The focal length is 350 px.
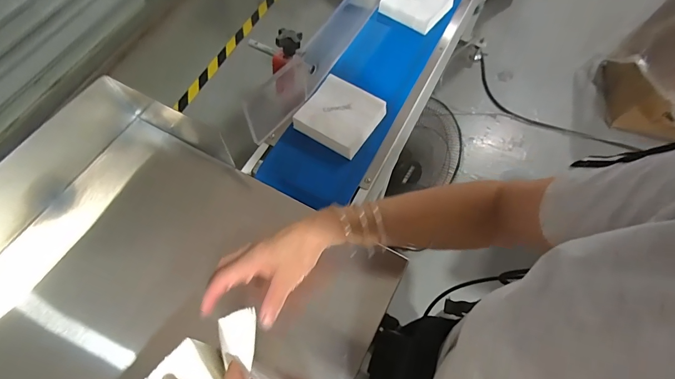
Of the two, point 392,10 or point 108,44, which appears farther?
point 108,44

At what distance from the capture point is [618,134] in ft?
5.113

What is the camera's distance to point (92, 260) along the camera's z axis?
0.586 meters

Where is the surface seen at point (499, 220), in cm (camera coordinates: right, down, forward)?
(17.6, 3.4, 37.9)

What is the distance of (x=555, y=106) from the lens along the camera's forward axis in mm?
1655

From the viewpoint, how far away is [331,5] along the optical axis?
2.136 m

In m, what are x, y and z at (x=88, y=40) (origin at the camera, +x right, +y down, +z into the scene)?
(-1.456, -0.874, 2.041)

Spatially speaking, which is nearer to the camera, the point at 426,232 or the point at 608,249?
the point at 608,249

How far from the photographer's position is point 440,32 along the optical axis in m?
0.725

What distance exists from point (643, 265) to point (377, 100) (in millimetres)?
460

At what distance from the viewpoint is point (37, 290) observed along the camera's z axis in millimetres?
545

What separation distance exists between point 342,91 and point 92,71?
2.247 m

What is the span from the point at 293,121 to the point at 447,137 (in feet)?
2.508

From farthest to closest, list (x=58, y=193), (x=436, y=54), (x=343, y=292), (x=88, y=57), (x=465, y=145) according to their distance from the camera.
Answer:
(x=88, y=57) → (x=465, y=145) → (x=343, y=292) → (x=436, y=54) → (x=58, y=193)

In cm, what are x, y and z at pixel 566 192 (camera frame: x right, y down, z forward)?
(18.9, 0.2, 28.9)

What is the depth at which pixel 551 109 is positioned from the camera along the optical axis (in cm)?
164.6

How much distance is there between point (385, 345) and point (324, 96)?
1.300 feet

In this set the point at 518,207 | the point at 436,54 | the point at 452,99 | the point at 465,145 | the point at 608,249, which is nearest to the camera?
the point at 608,249

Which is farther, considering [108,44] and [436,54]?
[108,44]

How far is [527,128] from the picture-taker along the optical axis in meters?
1.658

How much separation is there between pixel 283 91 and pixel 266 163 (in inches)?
4.77

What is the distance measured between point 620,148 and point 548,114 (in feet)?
1.065

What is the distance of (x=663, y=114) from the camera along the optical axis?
147.3cm
